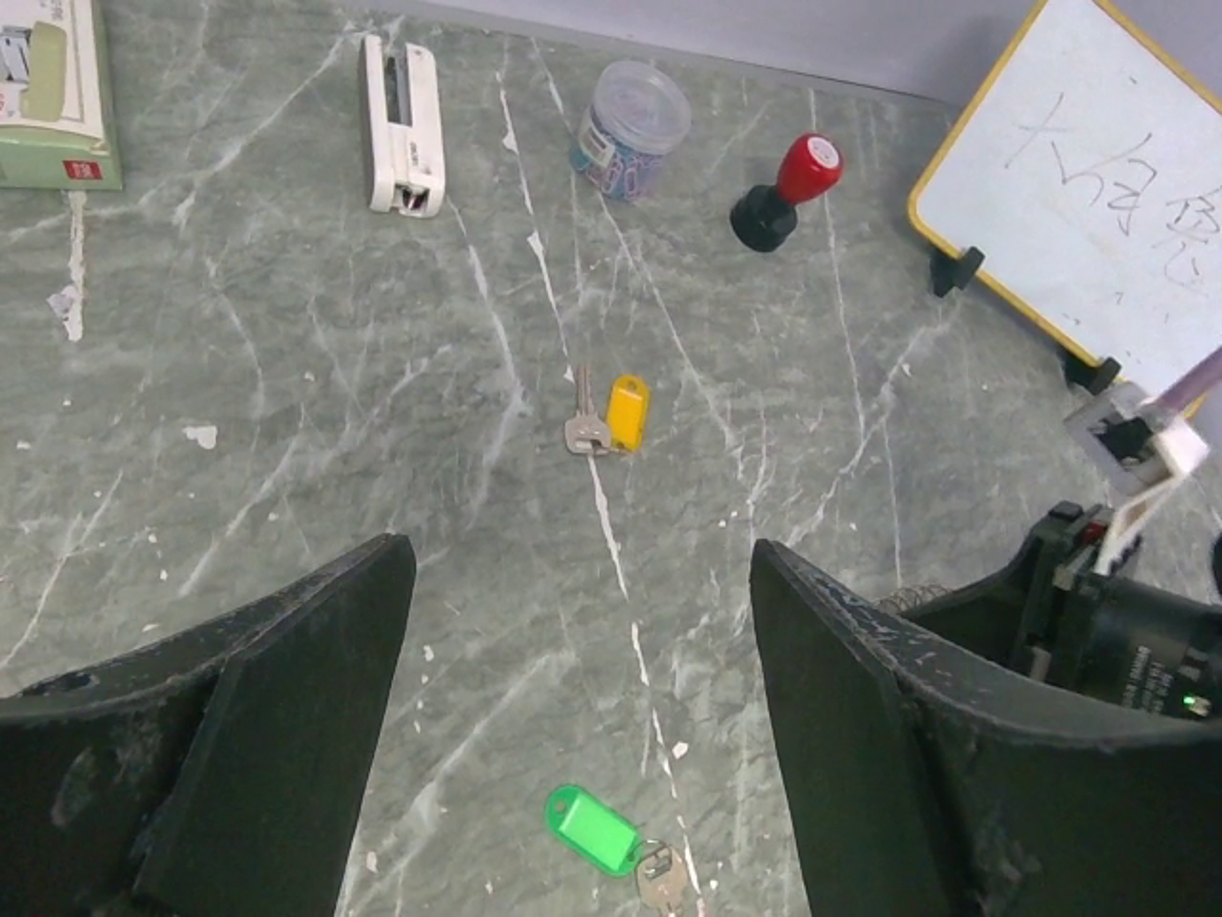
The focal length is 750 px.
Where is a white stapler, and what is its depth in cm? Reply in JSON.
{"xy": [401, 104], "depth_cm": 39.5}
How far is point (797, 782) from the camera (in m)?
0.113
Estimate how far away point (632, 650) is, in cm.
36.6
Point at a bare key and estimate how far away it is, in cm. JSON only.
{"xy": [587, 438], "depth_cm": 39.7}
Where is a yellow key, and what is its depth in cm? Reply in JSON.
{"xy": [631, 392], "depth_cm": 41.8}
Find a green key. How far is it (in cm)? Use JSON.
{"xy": [579, 820], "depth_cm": 32.5}
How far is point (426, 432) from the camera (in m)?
0.363
